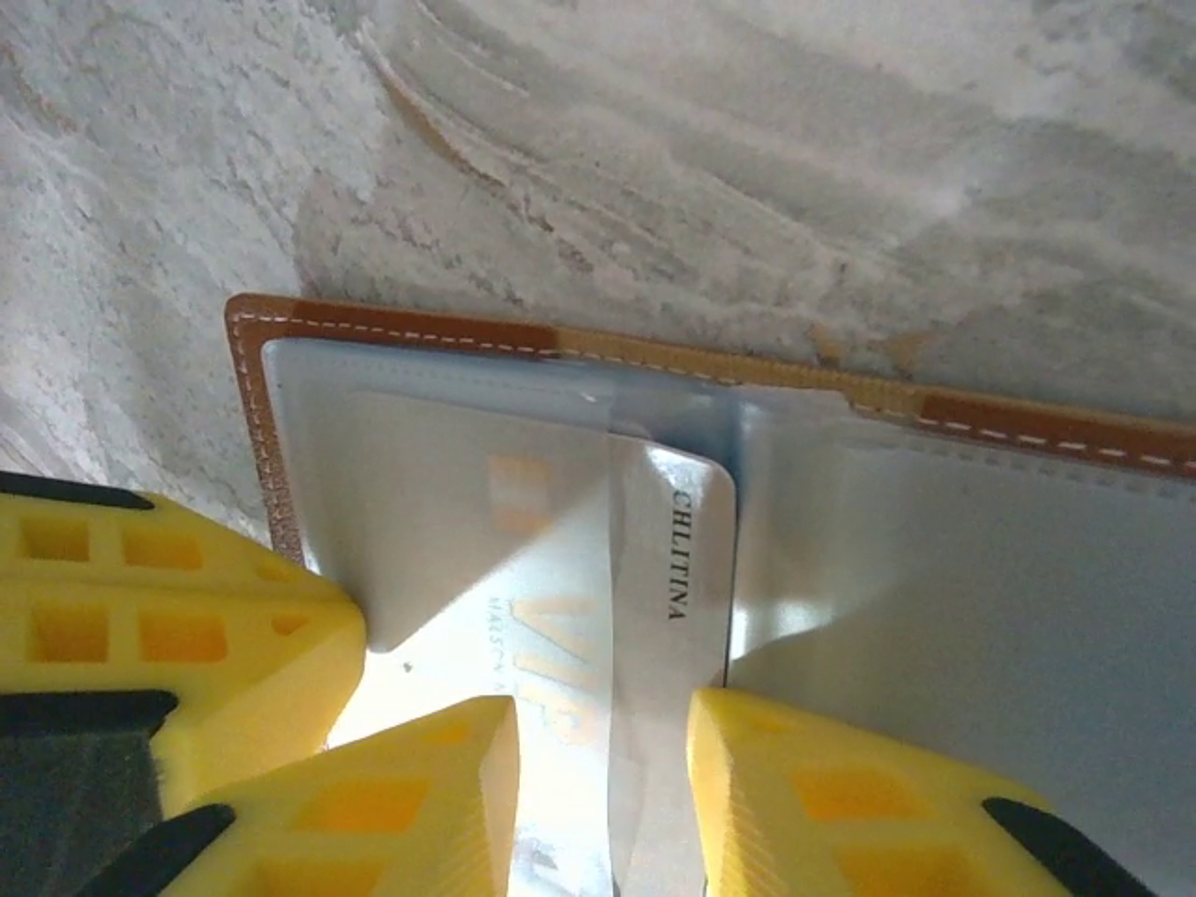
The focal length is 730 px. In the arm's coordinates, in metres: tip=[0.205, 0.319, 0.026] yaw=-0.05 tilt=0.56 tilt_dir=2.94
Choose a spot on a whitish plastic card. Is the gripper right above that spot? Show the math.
Whitish plastic card: pixel (654, 561)
Spot straight below the gripper: (625, 706)
Gap right in the image: about 0.005 m
Gap up in the image: about 0.022 m
Image right, in the arm's axes = (cos(yaw), sin(yaw)) = (cos(-0.05), sin(-0.05)) = (0.999, -0.050)
Image up, in the arm's axes = (-sin(yaw), cos(yaw)) = (0.050, 0.999)
Move = gap right * image right + gap up * image up = 0.005 * (0.999, -0.050) + 0.022 * (0.050, 0.999) = (0.006, 0.022) m
New position = tip + move = (0.205, 0.319) + (0.006, 0.022) = (0.211, 0.341) m
Distance to move = sqrt(0.006^2 + 0.022^2) = 0.023 m
Lined up (within 0.02 m)? 0.023 >= 0.02, so no
